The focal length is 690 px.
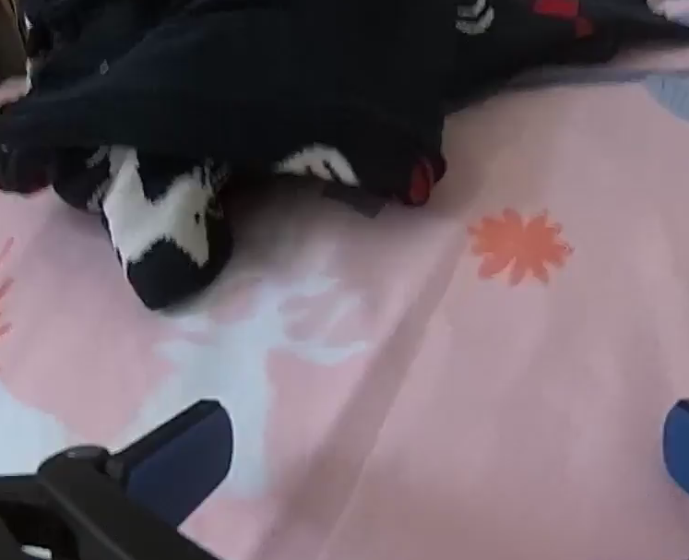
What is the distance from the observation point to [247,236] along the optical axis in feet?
0.836

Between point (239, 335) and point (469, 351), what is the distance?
0.073 m

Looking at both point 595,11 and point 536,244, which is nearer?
point 536,244

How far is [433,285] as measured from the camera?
0.720 feet

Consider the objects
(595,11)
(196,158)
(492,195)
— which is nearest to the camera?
(196,158)

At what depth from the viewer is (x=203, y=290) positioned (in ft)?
0.780

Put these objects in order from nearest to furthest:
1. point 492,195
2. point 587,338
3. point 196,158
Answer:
point 587,338, point 196,158, point 492,195

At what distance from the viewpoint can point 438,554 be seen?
151mm

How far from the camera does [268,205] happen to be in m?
0.267

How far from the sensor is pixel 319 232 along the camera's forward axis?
251 mm

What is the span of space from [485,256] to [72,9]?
0.573 feet

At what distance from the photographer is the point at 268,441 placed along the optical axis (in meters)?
0.185

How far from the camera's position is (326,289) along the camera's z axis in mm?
226

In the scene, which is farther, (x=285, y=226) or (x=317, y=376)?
(x=285, y=226)

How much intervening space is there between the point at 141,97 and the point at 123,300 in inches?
2.99

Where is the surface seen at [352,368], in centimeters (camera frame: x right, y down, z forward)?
(0.2, 2.6, 19.9)

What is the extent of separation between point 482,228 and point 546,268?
0.030 m

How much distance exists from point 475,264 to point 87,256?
155mm

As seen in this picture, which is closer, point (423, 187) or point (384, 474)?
point (384, 474)

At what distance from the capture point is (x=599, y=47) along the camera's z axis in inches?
11.63

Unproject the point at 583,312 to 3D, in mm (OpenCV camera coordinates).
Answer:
(71, 10, 198)

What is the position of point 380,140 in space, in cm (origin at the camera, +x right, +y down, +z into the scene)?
(1.1, -4.5, 22.2)
